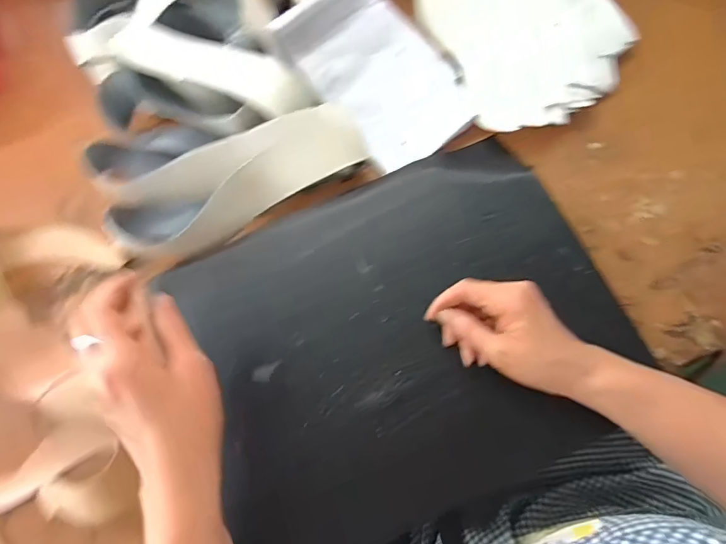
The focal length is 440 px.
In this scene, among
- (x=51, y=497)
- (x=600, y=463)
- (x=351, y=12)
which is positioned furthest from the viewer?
(x=351, y=12)

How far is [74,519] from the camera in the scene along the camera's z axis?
1.255ft

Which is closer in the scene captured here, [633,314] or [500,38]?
[633,314]

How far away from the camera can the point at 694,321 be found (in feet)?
1.384

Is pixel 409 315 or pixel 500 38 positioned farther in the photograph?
pixel 500 38

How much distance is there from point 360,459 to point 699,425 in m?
0.325

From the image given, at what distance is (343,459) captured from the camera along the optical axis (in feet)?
1.640

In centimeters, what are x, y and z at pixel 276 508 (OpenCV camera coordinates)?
(-9.0, 24.5, 45.7)

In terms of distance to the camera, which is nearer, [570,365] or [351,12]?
[570,365]

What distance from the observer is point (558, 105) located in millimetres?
479

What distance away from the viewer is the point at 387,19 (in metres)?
0.527

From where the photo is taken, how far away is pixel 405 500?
499mm

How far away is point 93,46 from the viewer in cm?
51.0

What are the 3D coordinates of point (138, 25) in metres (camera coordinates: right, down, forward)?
(-0.241, -0.265, 0.473)

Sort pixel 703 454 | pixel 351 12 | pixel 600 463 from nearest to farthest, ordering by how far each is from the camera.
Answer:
1. pixel 703 454
2. pixel 600 463
3. pixel 351 12

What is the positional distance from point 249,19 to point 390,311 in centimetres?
37.1

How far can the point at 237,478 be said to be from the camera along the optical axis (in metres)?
0.449

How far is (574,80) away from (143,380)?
1.731 feet

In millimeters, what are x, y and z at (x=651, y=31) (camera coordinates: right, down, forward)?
(380, -317, 582)

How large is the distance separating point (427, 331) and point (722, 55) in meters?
0.510

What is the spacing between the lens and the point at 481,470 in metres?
0.502

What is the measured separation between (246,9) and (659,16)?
0.523 meters

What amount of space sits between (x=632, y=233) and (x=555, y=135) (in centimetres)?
13.2
